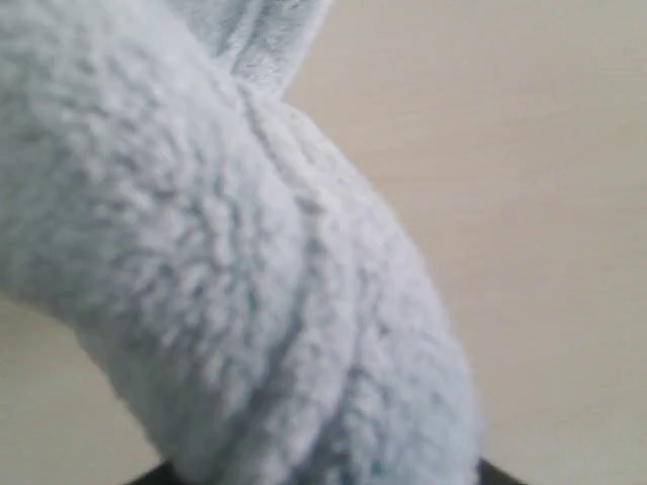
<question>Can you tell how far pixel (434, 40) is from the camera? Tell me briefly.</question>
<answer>The camera is 16.7 cm from pixel (434, 40).</answer>
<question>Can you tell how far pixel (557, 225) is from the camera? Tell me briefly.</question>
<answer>The camera is 19.0 cm from pixel (557, 225).</answer>
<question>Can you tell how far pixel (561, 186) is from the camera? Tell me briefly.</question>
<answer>The camera is 18.6 cm from pixel (561, 186).</answer>
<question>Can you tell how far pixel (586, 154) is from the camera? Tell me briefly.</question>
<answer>The camera is 18.3 cm from pixel (586, 154).</answer>
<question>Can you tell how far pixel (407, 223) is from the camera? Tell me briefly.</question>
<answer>The camera is 18.3 cm from pixel (407, 223).</answer>
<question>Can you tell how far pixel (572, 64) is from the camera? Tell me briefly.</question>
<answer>The camera is 17.4 cm from pixel (572, 64).</answer>
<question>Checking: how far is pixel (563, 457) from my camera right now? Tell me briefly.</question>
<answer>Approximately 21.6 cm.</answer>
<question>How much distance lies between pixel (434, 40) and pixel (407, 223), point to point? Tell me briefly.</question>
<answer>Roughly 6.3 cm in a straight line.</answer>
